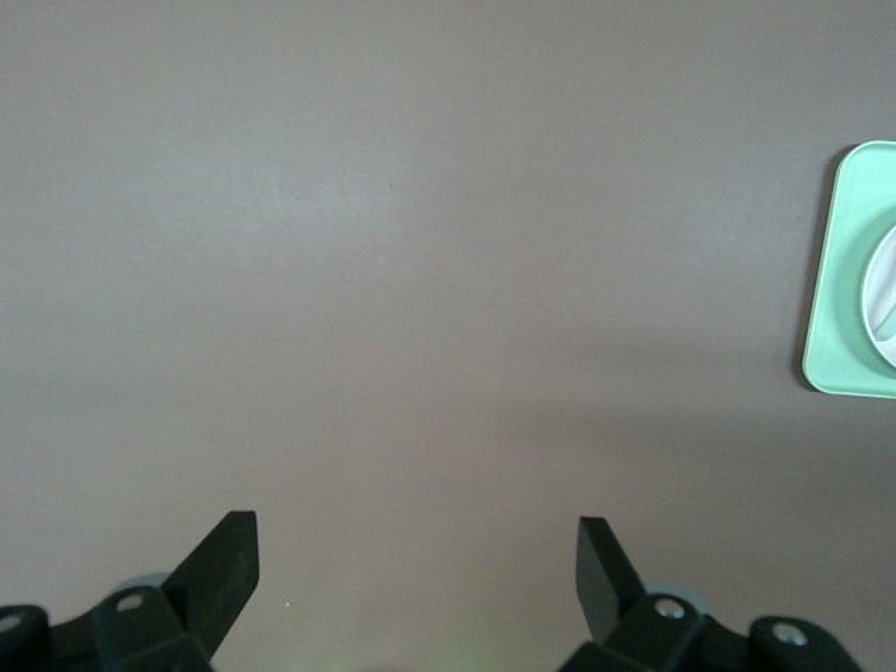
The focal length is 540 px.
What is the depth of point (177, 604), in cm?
11.4
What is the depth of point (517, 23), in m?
0.556
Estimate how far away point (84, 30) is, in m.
0.570
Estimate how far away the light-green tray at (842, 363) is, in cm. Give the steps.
Real span ≈ 25.6 cm
Edges: (849, 153), (849, 394)
Span in pixels = 394 - 153 = 241 px
Depth = focal length × real span / span in pixels = 540 × 25.6 / 241 = 57.4 cm
